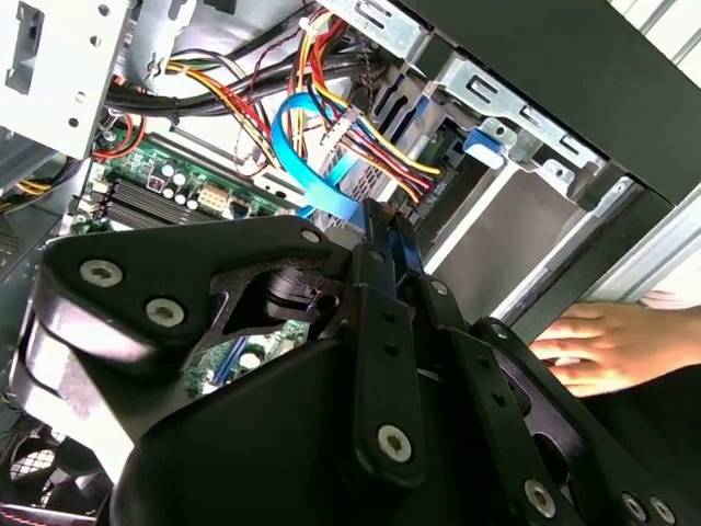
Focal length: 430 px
### depth from camera for point [100, 221]
Measure in m. Leave out the unit.
0.331

### What's the 3D distance point [46, 89] to point [640, 480]? Measure in m. Leave out the unit.
0.202

### How much larger is the depth of point [197, 138] than that of point [46, 89]? Measure in m. Leave out the unit.
0.168

### What's the depth of point [640, 480] in this frame? Measure in m. Leave out the unit.
0.086

